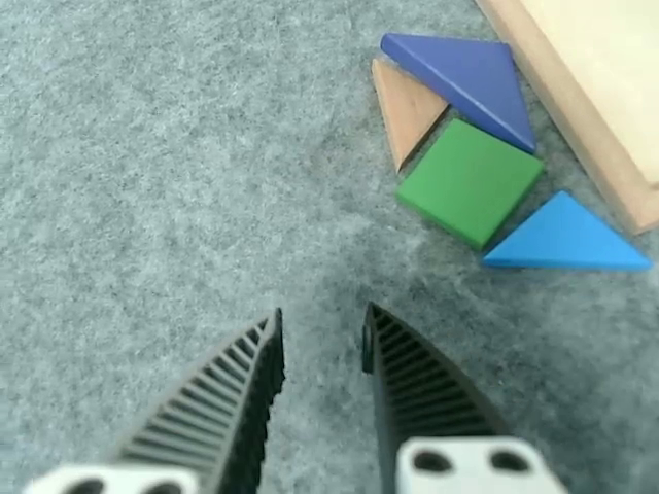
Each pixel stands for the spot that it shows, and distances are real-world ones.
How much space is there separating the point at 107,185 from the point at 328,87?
0.313 feet

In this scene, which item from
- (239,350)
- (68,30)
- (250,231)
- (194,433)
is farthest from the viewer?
(68,30)

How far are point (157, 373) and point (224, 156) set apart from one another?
3.26 inches

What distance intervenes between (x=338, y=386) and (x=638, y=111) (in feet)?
0.42

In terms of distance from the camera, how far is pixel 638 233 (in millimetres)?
138

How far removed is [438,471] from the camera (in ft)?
0.25

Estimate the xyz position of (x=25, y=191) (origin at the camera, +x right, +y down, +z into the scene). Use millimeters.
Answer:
(-120, -20, 193)

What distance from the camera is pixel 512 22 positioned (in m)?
0.17

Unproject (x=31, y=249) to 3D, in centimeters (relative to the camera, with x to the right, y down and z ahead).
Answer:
(-11.3, 0.3, 18.5)

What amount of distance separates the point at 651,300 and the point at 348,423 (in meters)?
0.10

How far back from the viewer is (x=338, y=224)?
0.16 m

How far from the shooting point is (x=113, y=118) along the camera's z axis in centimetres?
19.5

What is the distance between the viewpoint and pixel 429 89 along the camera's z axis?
16.4 cm

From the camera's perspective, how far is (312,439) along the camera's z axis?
151 mm

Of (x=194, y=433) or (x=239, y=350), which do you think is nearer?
(x=194, y=433)

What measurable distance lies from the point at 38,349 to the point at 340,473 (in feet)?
0.39

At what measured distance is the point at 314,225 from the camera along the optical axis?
165 millimetres

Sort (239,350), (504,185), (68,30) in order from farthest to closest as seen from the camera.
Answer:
(68,30)
(504,185)
(239,350)

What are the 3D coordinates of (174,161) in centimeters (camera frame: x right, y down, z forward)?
(-5.6, -3.2, 18.4)

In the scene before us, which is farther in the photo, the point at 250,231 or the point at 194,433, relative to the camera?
the point at 250,231

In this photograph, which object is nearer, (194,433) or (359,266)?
(194,433)

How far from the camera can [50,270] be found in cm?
18.1

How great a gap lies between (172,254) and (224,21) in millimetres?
104
